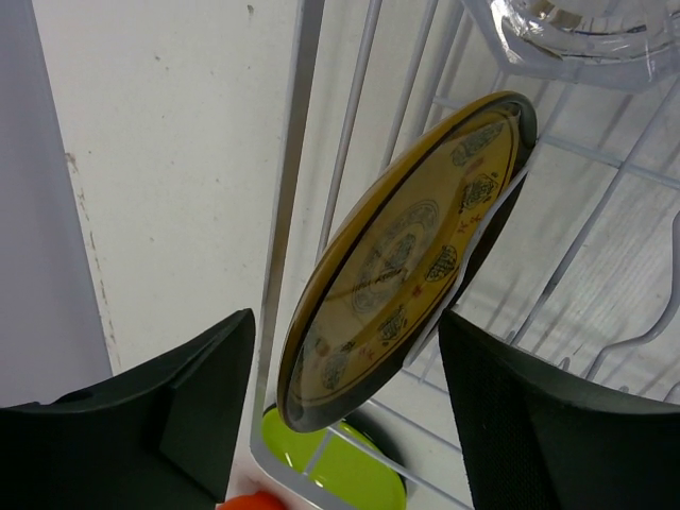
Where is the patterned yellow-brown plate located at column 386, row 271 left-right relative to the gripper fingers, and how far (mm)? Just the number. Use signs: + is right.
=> +17
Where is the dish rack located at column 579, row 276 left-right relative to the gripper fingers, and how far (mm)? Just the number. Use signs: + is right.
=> +121
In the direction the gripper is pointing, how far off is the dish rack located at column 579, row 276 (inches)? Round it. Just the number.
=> 2
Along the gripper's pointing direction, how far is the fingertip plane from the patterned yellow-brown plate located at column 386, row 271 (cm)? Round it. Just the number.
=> 2
